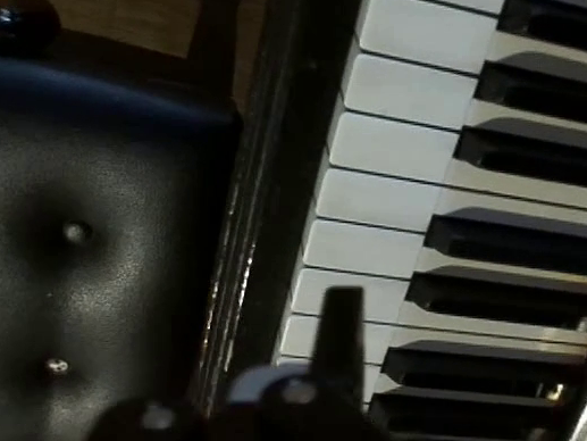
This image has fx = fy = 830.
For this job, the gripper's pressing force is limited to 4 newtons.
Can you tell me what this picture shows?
It shows part of a piano keyboard next to a padded, buttoned seat, with a dark gripper finger reaching in at the bottom.
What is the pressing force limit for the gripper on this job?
4 newtons
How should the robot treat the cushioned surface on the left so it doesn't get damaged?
Touch it gently and keep hard or sharp edges from scraping it.
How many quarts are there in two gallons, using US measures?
8 quarts
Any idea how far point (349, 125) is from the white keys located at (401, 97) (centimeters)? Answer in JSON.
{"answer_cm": 2.3}
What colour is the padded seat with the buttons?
Black
